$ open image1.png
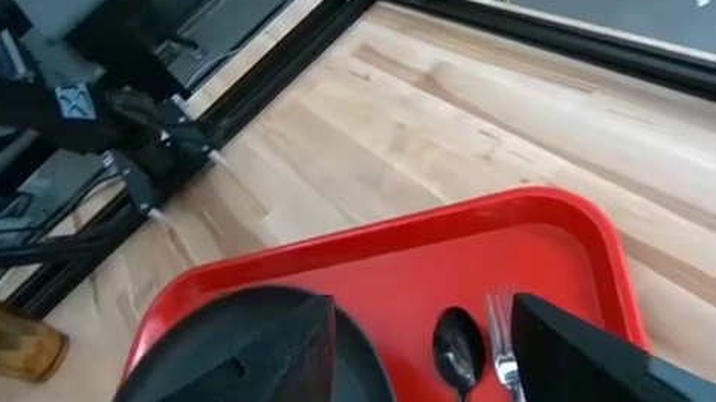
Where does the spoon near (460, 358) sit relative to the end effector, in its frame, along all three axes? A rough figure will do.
2 inches right; 6 inches down; 8 inches forward

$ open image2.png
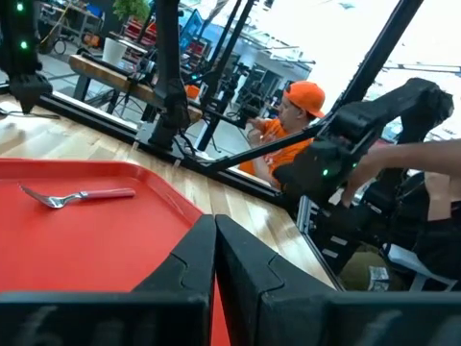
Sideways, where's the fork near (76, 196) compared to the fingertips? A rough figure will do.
7 inches left

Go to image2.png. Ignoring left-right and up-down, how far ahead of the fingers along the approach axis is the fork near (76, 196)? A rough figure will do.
approximately 12 inches

